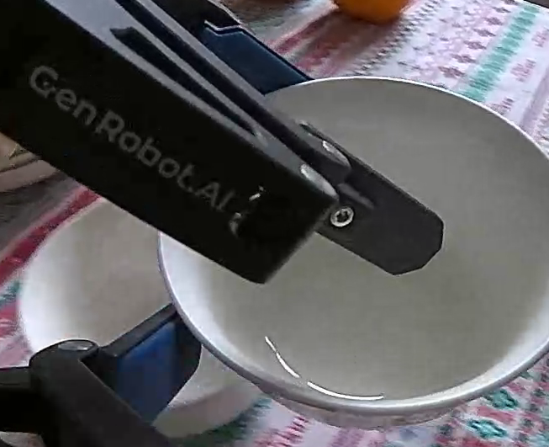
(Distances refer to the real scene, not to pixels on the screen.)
Between the spot at 466,220 and the spot at 308,179, the distance is 8.4 centimeters.
Going straight from the spot at 501,248 to the spot at 499,91 covers 31.1 centimeters.
From the viewpoint of this photo, the spot at 499,91 is 42.9 centimeters away.
As for the spot at 501,248 and the spot at 262,434, the farther away is the spot at 262,434.
The estimated depth of the spot at 308,179 from the camera is 9.5 centimeters.
